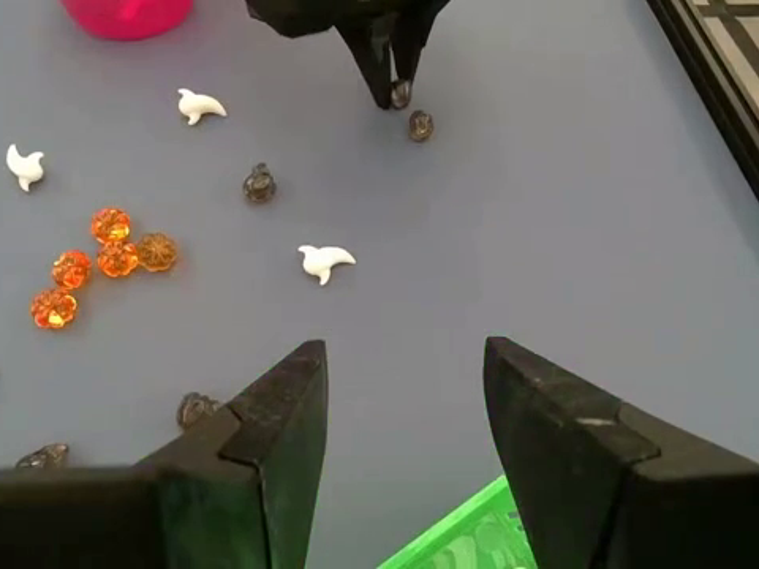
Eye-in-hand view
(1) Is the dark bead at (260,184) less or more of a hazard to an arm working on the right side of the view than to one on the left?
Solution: less
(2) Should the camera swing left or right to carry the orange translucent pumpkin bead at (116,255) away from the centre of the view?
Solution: right
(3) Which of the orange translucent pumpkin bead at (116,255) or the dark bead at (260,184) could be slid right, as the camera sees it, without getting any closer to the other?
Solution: the dark bead
